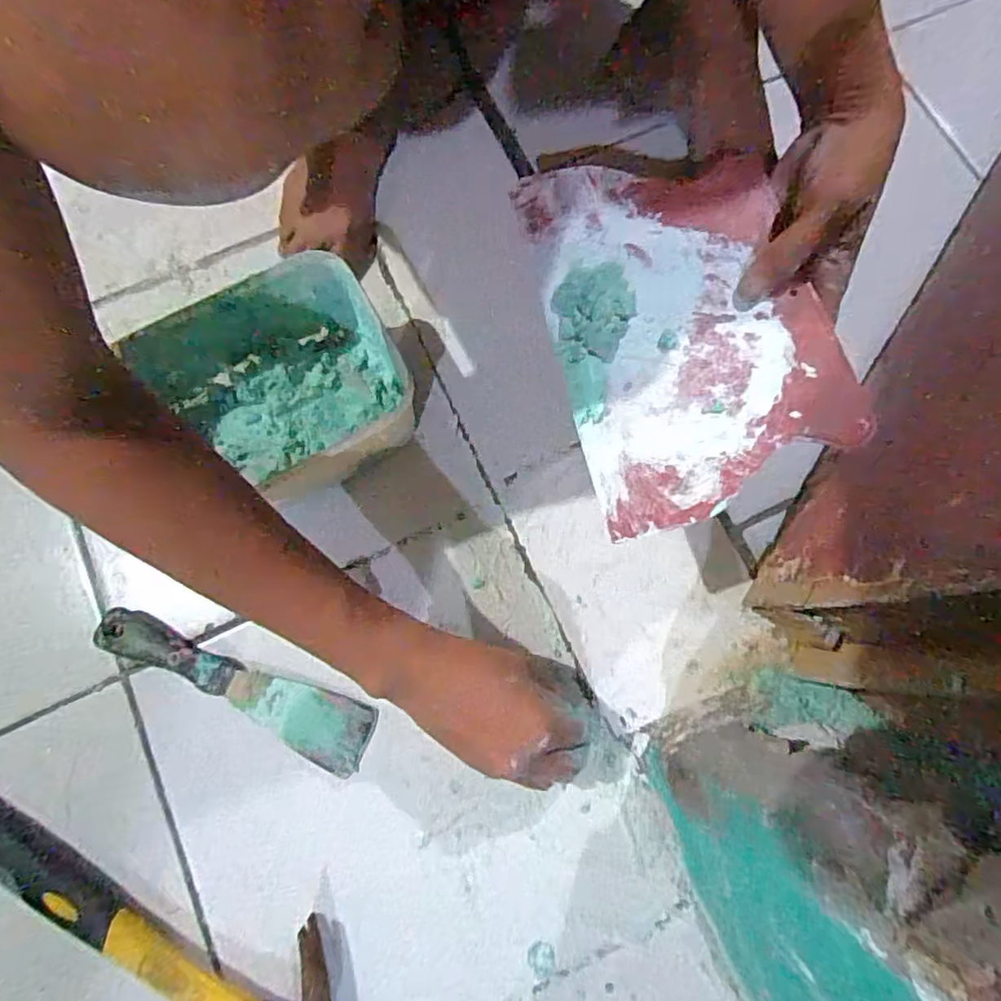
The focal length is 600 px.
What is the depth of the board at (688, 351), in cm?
31.6
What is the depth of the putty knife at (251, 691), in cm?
41.2
